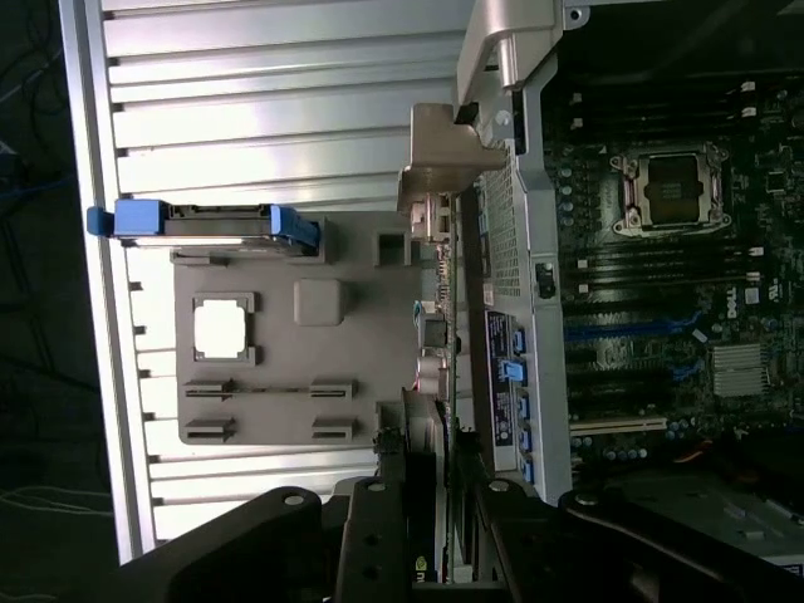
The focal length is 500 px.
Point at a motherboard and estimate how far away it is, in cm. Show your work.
Location: (676, 176)
Edges: (673, 83), (684, 461)
Apparent span = √((684 - 673)² + (461 - 83)²) = 378 px
Physical span ≈ 31.5 cm
Distance from the camera = focal length · physical span / apparent span = 500 · 31.5 / 378 = 41.7 cm
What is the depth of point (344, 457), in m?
0.455
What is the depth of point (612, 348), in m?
0.427
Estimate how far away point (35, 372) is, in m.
1.287
